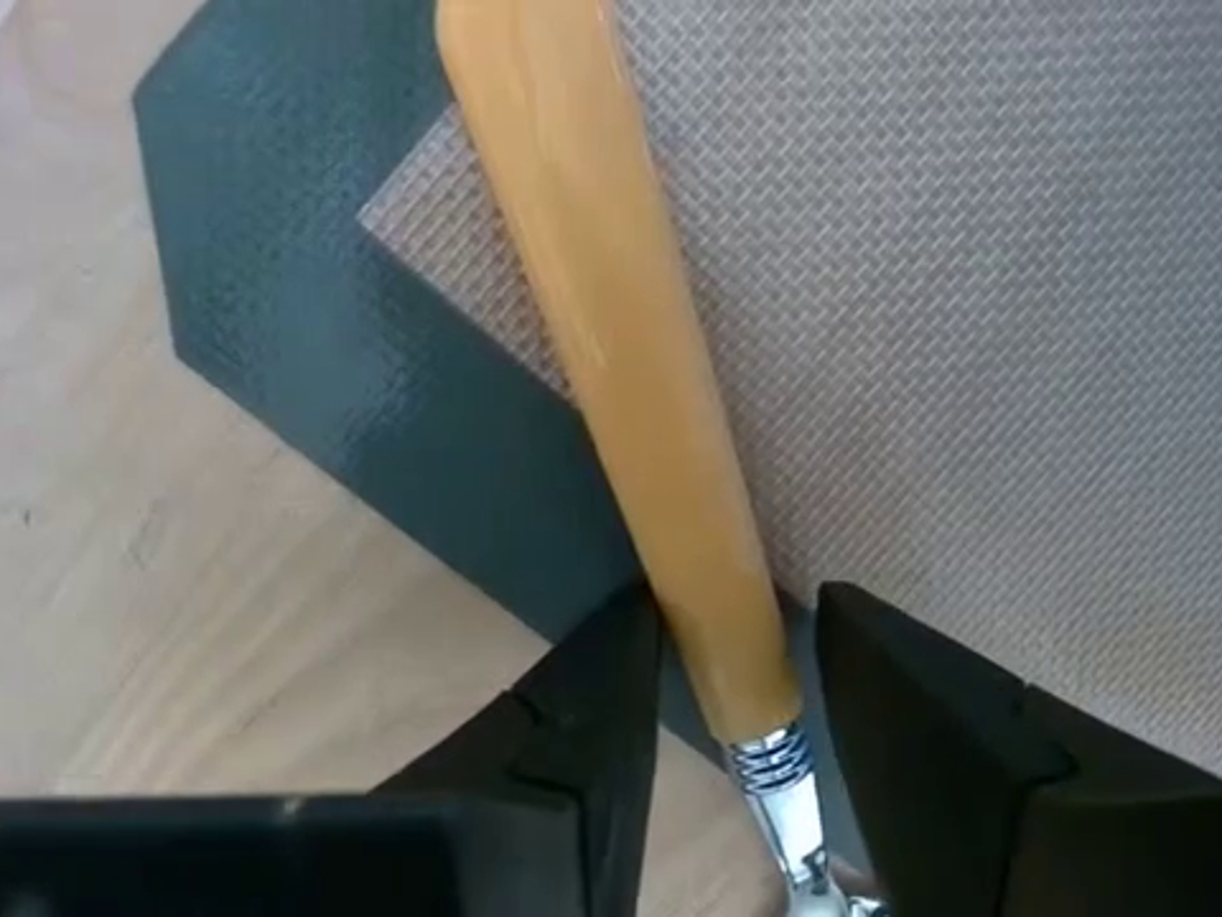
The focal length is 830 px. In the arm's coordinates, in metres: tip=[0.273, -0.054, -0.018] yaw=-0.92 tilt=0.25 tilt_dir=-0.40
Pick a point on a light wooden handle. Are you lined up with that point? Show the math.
Light wooden handle: pixel (622, 383)
Spot straight below the gripper: (729, 610)
Gap right in the image ~ -0.017 m
Gap up in the image ~ 0.032 m
Image right, in the arm's axes = (cos(yaw), sin(yaw)) = (cos(-0.92), sin(-0.92)) = (0.606, -0.796)
Image up, in the arm's axes = (-sin(yaw), cos(yaw)) = (0.796, 0.606)
Move = gap right * image right + gap up * image up = -0.017 * (0.606, -0.796) + 0.032 * (0.796, 0.606) = (0.015, 0.033) m
Goal = tip + move = (0.273, -0.054) + (0.015, 0.033) = (0.288, -0.021) m
Distance to move = sqrt(0.015**2 + 0.033**2) = 0.036 m
Lined up (within 0.02 m)? 0.036 >= 0.02, so no
